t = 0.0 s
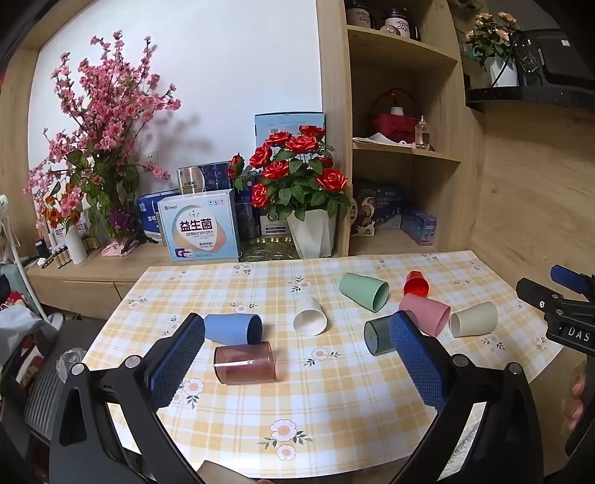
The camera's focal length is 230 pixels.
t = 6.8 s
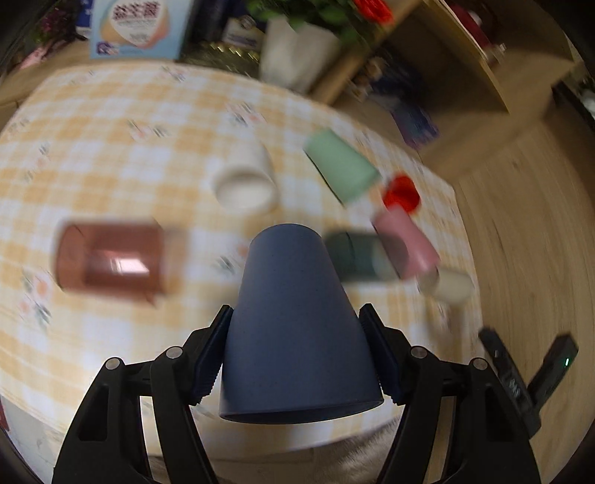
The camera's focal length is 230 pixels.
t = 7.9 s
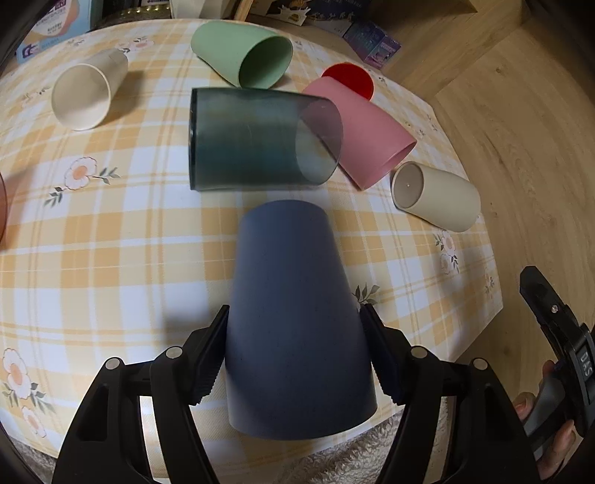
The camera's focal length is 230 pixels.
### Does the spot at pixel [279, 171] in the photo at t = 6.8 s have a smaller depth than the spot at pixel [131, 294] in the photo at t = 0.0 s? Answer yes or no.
yes

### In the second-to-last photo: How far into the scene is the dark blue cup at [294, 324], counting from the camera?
about 8.0 cm

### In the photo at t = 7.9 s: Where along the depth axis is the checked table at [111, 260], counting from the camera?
about 10.6 cm

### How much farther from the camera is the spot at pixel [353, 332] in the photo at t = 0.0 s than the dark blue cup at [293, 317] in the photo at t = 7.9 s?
35.5 cm

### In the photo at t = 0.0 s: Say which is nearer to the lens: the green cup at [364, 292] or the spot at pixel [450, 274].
the green cup at [364, 292]

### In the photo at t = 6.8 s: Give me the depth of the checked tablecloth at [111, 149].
about 19.9 cm

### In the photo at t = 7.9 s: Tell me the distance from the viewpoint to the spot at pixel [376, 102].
about 31.5 cm

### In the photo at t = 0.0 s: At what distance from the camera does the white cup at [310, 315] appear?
about 42.4 cm

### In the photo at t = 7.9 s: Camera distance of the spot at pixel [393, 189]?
about 23.3 cm

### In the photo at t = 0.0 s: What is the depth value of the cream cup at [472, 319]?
about 35.1 cm

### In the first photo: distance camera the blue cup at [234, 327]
about 37.5 cm

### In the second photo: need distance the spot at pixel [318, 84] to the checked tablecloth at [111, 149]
about 42.7 cm

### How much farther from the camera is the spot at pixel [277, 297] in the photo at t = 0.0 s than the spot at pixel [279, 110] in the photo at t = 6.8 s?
19.2 cm

